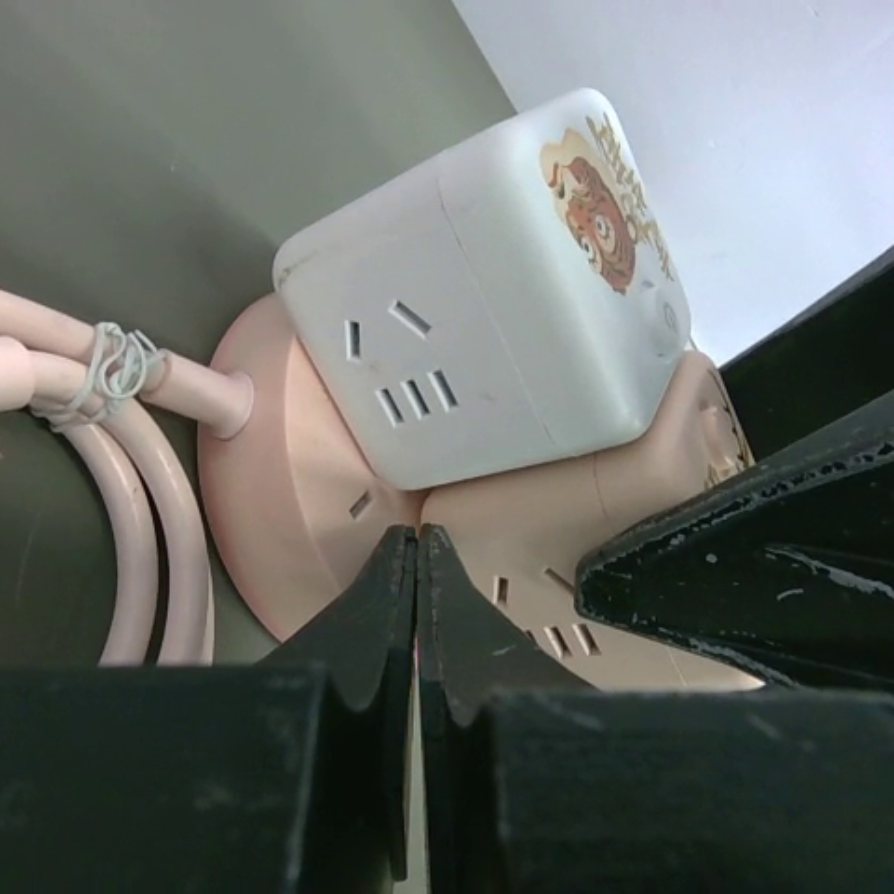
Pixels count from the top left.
Who's farther from the camera here, the white cube adapter at (488, 311) or the beige cube plug at (522, 526)? The beige cube plug
What does the white cube adapter at (488, 311) measure across? 7.3 centimetres
Next, the distance between the beige cube plug at (522, 526) and the white cube adapter at (488, 311). 4.4 centimetres
